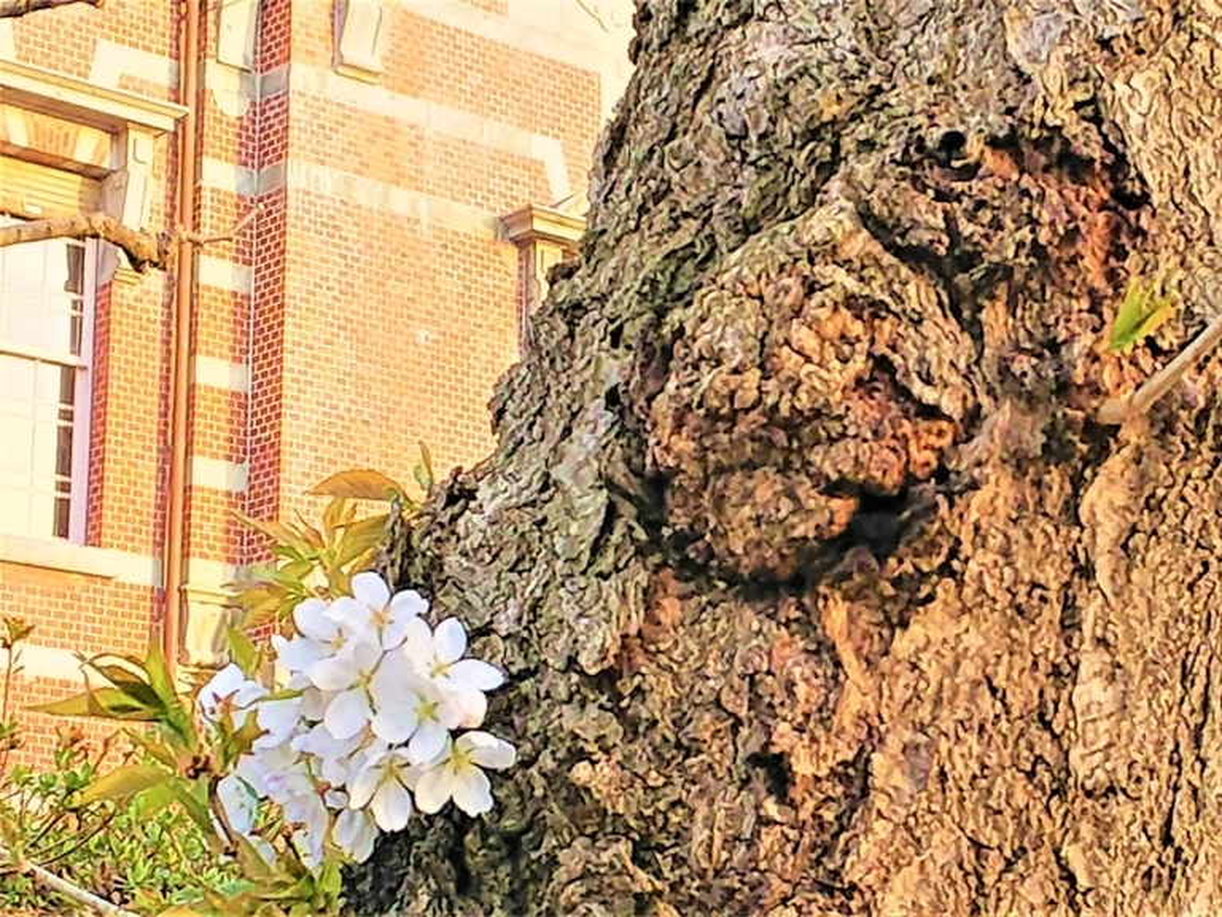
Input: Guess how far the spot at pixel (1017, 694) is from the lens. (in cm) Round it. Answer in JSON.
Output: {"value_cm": 128}
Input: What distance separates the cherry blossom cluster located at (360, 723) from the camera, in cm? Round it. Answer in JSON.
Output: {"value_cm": 128}
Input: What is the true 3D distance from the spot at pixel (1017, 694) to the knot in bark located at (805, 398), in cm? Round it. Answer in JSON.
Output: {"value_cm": 15}
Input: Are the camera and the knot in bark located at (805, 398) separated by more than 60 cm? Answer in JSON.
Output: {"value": true}
